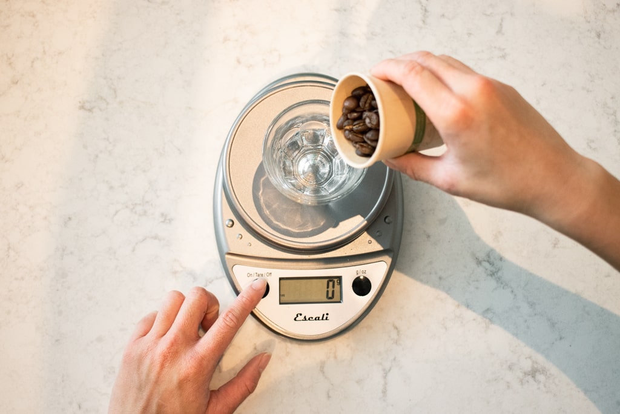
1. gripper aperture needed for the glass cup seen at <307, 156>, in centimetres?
8.3 centimetres.
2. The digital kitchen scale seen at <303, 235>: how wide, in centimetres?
15.5 centimetres.
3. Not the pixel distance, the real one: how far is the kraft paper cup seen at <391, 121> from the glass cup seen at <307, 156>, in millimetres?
165 millimetres.
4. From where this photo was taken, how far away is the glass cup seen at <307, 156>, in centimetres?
53.8 centimetres.
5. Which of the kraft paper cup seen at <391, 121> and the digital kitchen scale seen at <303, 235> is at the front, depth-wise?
The kraft paper cup.
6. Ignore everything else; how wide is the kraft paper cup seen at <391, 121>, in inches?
2.1 inches.
